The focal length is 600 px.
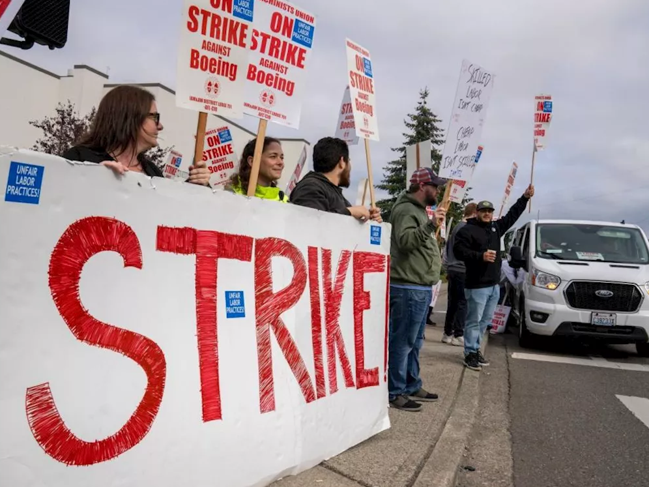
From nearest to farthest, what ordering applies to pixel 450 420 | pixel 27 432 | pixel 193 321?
pixel 27 432
pixel 193 321
pixel 450 420

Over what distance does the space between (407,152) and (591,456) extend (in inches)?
170

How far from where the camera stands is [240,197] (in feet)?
9.61

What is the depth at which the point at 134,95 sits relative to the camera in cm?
288

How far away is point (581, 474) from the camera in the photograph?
3.85 meters

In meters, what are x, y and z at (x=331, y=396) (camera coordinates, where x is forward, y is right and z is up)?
(3.48, 0.04, -0.90)

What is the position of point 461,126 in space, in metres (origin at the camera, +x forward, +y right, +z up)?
(6.58, 1.50, 1.28)

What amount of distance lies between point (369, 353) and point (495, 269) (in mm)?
3141

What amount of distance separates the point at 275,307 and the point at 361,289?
955 millimetres

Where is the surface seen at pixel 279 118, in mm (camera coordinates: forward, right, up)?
(3460, -263, 721)

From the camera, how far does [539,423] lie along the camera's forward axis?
16.5 ft

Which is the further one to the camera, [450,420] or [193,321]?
[450,420]

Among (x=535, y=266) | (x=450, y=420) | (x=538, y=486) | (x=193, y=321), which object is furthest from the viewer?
(x=535, y=266)

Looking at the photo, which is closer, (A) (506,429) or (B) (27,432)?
(B) (27,432)

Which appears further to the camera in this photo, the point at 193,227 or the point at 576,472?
the point at 576,472

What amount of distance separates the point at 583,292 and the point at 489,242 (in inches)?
95.8

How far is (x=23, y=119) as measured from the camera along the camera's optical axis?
1115 inches

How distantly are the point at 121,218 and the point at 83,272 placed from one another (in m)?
0.28

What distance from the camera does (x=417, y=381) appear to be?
5.01m

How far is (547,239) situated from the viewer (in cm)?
964

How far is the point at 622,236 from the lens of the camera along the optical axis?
31.0 feet

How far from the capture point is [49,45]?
387 centimetres

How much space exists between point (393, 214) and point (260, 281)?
2.16 meters
